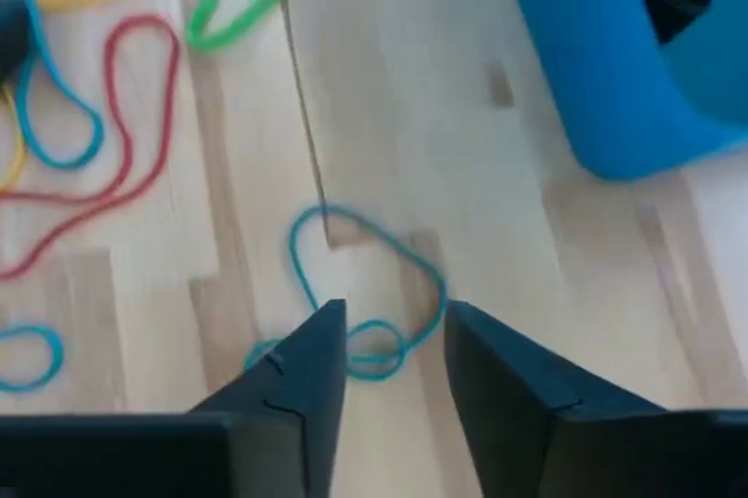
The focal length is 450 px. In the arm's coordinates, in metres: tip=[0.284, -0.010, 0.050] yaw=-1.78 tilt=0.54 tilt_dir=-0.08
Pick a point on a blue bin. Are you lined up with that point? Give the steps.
Blue bin: at (665, 104)
Going straight down, the gripper lands at: (402, 325)
Offset right in the image ≈ 0.075 m
Offset up in the image ≈ 0.061 m
Image right, in the arm's axes = (cos(yaw), sin(yaw)) = (cos(-1.78), sin(-1.78)) = (-0.208, -0.978)
Image up, in the arm's axes = (-sin(yaw), cos(yaw)) = (0.978, -0.208)
Move = offset right × image right + offset up × image up = 0.075 × (-0.208, -0.978) + 0.061 × (0.978, -0.208) = (0.044, -0.086) m
New position = tip + move = (0.284, -0.010) + (0.044, -0.086) = (0.328, -0.096) m
Distance to move = √(0.044² + (-0.086)²) = 0.097 m
Lined up (within 0.02 m)? 0.097 ≥ 0.02, so no
